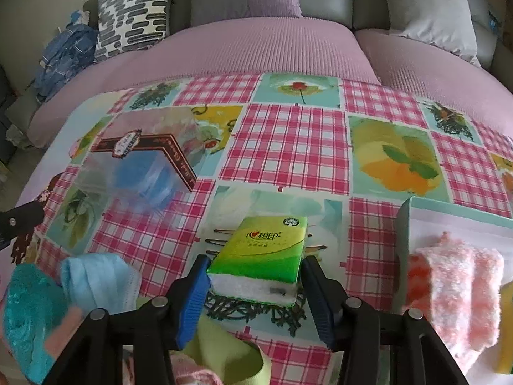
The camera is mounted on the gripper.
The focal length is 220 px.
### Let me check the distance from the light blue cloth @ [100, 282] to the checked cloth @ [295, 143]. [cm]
21.4 cm.

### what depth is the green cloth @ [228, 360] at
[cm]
11.4 cm.

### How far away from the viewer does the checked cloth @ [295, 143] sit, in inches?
8.6 in.

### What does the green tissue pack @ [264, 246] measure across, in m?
0.043 m.

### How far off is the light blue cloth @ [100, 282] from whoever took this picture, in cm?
11.6 cm.

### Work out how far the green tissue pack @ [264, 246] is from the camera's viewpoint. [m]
0.117 m.

